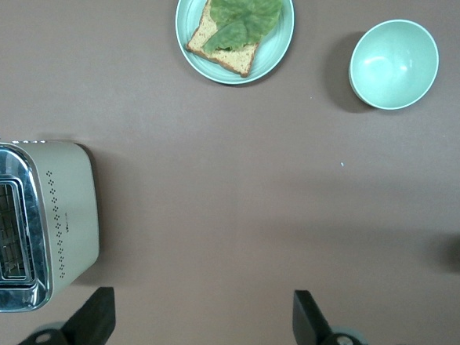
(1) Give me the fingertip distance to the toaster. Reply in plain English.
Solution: Looks like 36.4 cm.
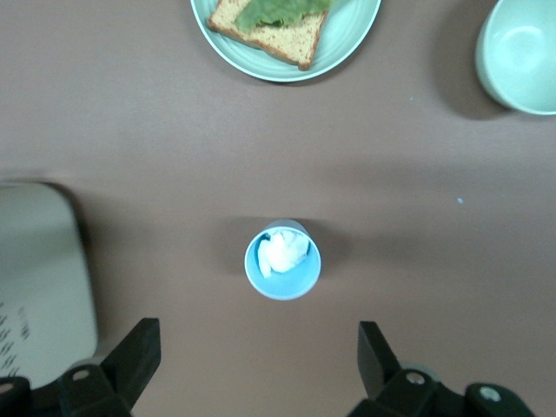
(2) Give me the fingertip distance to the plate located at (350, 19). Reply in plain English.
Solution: Looks like 33.8 cm.
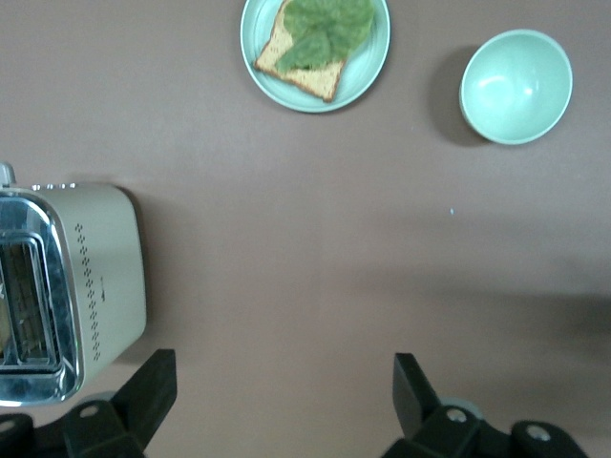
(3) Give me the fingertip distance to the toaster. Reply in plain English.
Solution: Looks like 34.9 cm.
